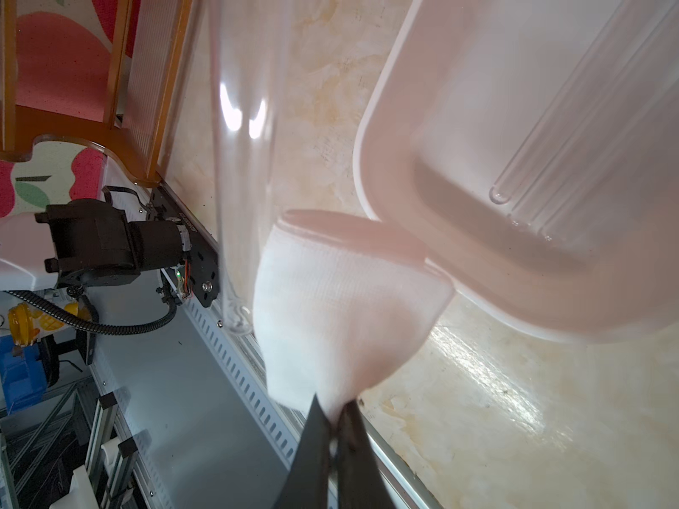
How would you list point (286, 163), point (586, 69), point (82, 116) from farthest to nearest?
1. point (82, 116)
2. point (286, 163)
3. point (586, 69)

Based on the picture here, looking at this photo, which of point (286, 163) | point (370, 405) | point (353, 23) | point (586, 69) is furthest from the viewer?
point (286, 163)

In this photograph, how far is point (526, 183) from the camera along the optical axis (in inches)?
7.24

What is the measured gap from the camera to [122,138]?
0.465m

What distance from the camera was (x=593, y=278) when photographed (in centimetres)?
17.0

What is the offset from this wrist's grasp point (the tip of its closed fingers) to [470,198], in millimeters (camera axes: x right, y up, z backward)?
(94, 85, -105)

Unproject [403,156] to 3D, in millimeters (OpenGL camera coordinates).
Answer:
(49, 71, -221)

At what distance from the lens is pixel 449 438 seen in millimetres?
232

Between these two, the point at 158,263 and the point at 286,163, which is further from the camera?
the point at 158,263

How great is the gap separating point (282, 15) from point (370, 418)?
37.4 cm

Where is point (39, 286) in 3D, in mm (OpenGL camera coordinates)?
(-280, -27, -257)

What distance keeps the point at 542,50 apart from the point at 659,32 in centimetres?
4.9

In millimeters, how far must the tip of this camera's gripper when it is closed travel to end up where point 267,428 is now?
309

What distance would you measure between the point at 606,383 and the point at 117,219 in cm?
45.2

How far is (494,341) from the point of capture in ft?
0.679

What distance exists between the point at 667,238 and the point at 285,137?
28.5 centimetres

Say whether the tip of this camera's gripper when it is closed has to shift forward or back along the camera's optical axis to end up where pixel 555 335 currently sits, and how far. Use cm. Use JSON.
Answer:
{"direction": "forward", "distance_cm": 3.7}

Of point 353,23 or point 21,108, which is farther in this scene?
point 21,108

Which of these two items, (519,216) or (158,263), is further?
(158,263)

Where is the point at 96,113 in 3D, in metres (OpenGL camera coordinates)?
(-0.443, 0.239, -0.497)

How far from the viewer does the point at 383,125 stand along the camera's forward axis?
0.593 feet

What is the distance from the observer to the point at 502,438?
21.2 centimetres

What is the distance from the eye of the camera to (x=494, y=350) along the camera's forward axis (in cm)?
20.8

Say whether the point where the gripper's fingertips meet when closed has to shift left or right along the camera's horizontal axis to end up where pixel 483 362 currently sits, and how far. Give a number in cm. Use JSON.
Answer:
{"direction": "right", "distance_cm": 10.6}

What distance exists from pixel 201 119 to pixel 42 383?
1866 mm

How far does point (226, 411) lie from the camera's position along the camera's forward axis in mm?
397

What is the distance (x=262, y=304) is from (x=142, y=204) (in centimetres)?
44.9
